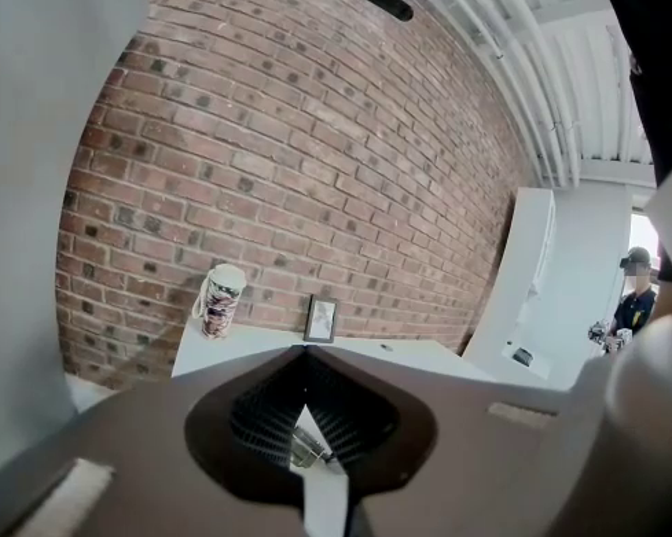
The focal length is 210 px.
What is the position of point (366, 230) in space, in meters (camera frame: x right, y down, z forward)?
(0.104, -0.129, 0.700)

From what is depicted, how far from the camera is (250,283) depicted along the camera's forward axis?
55.5 centimetres

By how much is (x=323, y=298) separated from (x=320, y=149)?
1.522 ft

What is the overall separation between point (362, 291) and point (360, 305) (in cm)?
5.7

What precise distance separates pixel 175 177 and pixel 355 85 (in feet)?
1.98

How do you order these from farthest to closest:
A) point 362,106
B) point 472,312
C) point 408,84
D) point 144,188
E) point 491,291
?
1. point 491,291
2. point 472,312
3. point 408,84
4. point 362,106
5. point 144,188

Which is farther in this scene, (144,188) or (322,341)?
(322,341)

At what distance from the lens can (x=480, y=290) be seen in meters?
1.35

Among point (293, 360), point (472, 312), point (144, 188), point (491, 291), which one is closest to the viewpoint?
point (293, 360)

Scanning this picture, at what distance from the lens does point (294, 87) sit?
44.2cm

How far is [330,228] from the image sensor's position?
63.0 centimetres

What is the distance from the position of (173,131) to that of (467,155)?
4.013ft

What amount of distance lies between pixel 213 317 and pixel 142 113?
21.06 inches

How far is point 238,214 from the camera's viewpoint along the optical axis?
0.48 meters

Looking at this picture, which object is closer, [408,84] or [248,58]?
[248,58]

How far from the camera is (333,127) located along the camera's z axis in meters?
0.53

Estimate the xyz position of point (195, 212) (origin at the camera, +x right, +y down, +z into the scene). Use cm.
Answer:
(-34.3, -13.6, 42.7)

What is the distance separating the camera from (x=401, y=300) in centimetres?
90.6

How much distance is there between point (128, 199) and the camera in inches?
13.01

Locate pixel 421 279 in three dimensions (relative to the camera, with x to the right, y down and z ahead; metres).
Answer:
(0.387, 0.053, 0.936)

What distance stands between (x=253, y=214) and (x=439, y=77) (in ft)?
3.33

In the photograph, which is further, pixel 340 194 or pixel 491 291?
pixel 491 291

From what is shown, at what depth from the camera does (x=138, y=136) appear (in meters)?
0.29
